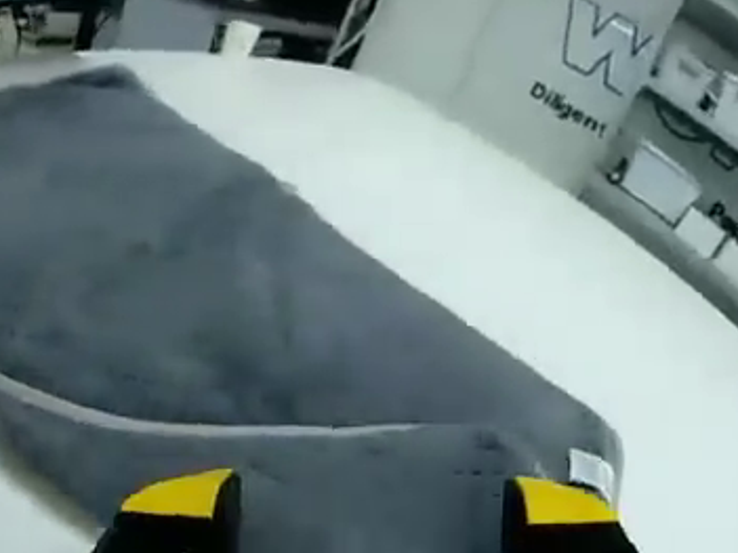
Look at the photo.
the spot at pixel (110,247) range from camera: 253 millimetres.
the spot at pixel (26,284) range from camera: 199 millimetres.
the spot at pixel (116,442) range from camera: 159 millimetres.
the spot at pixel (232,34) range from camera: 766 millimetres.
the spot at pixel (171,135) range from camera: 410 millimetres.
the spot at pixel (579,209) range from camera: 895 millimetres.
